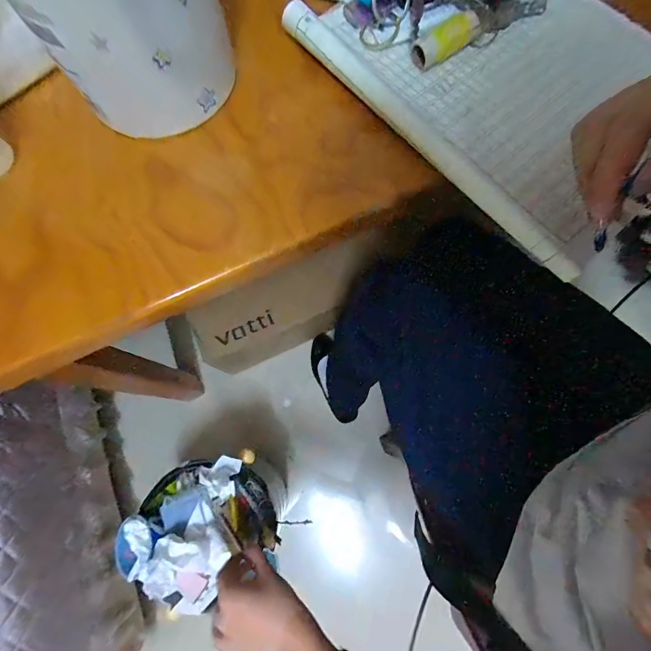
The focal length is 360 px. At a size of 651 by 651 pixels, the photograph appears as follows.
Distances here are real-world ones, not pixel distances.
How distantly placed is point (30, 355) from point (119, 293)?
0.200 feet

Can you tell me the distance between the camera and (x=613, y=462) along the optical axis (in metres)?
0.33

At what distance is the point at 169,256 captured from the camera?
241 mm

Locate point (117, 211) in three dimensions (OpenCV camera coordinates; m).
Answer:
(-0.142, -0.078, 0.248)

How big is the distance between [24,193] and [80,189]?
0.04 metres

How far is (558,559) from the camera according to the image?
1.080 feet

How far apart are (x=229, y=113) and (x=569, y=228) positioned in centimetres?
24.4

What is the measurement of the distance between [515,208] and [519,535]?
12.54 inches

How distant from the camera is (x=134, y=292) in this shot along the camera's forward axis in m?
0.23

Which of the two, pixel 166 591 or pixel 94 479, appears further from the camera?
pixel 94 479

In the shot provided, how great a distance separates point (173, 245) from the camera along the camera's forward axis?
0.793 feet

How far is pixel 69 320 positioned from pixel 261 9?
285 millimetres

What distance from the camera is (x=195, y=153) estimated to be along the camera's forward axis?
0.829ft

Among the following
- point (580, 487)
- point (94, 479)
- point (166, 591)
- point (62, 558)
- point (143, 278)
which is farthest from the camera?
point (94, 479)

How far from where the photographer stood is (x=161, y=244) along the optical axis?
9.53 inches

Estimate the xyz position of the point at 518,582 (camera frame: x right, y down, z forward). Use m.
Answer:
(0.181, 0.241, 0.341)

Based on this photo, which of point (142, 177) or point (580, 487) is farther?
point (580, 487)

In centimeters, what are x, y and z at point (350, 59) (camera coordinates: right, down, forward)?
(1.7, -18.1, 24.6)

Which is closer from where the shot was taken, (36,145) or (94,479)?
(36,145)

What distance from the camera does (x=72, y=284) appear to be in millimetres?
234

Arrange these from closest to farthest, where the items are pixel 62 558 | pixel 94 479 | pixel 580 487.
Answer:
pixel 580 487, pixel 62 558, pixel 94 479

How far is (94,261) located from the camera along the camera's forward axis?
0.24 meters
